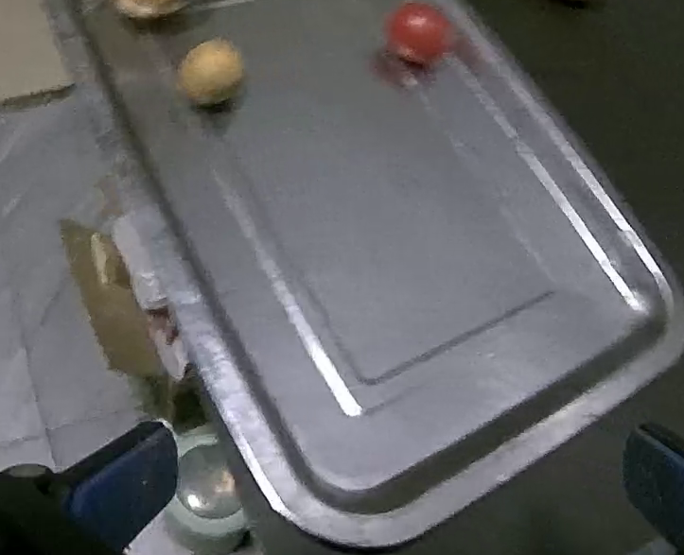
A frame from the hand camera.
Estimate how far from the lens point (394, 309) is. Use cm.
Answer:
~27.4 centimeters
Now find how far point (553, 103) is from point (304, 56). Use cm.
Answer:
~13.6 centimeters
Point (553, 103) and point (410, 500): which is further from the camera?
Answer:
Point (553, 103)
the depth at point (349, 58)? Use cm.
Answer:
~33.5 centimeters
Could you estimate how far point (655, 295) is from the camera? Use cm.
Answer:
~29.4 centimeters
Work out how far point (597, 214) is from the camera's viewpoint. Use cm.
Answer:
~31.0 centimeters
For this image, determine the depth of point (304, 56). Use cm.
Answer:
~32.8 centimeters
